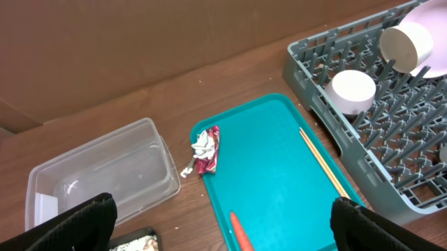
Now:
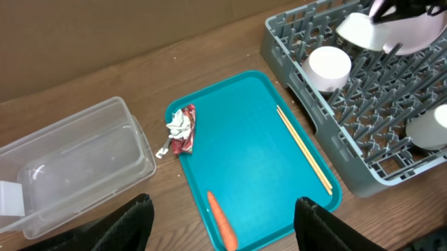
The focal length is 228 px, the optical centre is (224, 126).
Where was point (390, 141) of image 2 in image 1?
[422, 167]
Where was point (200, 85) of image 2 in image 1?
[224, 107]
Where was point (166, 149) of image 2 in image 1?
[190, 169]
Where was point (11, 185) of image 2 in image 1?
[49, 198]
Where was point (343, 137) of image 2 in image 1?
[370, 160]
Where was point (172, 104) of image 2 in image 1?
[197, 125]
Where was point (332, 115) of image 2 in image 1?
[357, 138]
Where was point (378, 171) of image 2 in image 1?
[410, 197]
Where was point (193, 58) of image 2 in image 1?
[217, 82]
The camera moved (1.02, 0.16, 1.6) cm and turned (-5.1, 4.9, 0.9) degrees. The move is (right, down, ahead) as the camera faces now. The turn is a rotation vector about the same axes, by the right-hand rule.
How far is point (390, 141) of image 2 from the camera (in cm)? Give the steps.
Same point in image 1: (422, 167)
Lens distortion: small
Corrected for the turn = (422, 167) rotated by (5.1, -4.9, -0.9) degrees = (389, 142)
Parallax in x = 389 - 390 = -1 px, too small to triangulate
Depth by eye: about 52.0 cm
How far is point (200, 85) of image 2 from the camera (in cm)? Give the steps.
Same point in image 1: (224, 107)
Lens distortion: small
Corrected for the turn = (224, 107) rotated by (5.1, -4.9, -0.9) degrees = (204, 86)
Parallax in x = 204 - 200 = 4 px, too small to triangulate
Depth by eye: about 65.5 cm
